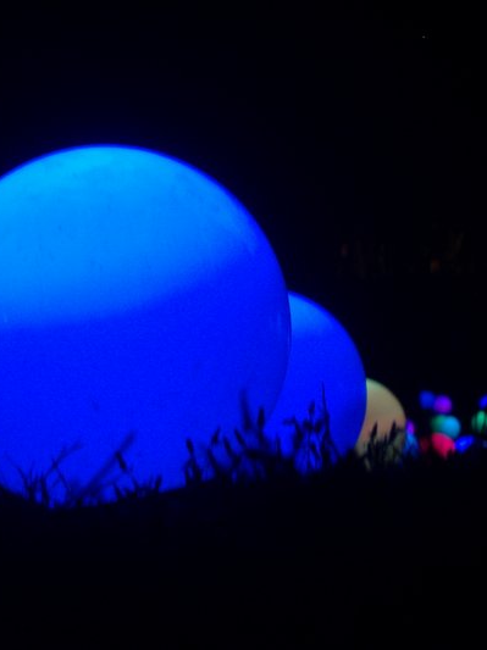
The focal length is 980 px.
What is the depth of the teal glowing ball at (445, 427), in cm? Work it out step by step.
Edges: (430, 427), (461, 427)
Real size ≈ 19.5 cm
Size in the image = 461 - 430 = 31 px
Depth = focal length · real size / size in the image = 980 · 19.5 / 31 = 616.5 cm
